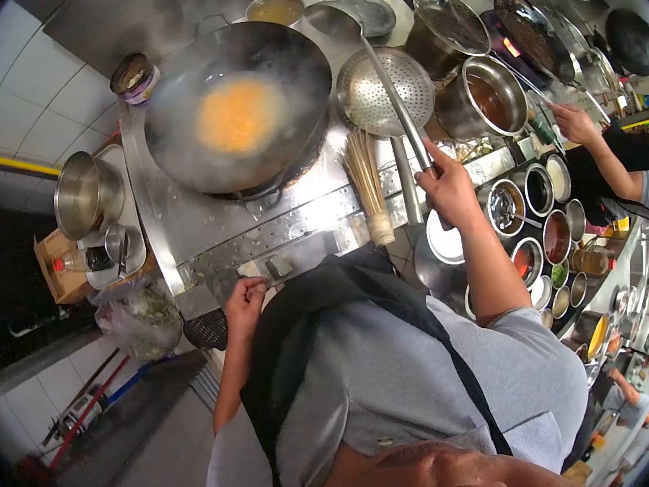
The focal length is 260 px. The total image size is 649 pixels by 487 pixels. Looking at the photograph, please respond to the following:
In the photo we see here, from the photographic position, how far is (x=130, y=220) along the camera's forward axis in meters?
0.635

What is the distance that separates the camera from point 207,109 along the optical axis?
525mm

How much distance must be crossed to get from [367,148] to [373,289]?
40.1 centimetres

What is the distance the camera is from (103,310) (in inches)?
32.79

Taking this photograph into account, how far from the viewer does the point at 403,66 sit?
55.4cm

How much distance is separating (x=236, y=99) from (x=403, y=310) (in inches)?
23.02

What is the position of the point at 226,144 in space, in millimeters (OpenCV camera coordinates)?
(-232, -229, 541)

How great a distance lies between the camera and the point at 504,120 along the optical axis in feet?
1.997

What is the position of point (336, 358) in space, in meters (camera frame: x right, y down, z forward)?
(0.011, 0.113, 0.235)

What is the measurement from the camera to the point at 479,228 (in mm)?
327

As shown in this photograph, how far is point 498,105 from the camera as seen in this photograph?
0.595 meters

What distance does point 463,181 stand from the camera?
1.095 feet

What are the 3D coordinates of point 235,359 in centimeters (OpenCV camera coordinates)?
(-15.9, 20.9, 40.9)

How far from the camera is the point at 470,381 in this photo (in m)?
0.164

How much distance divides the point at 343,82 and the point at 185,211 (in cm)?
55.1

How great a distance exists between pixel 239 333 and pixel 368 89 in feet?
2.154
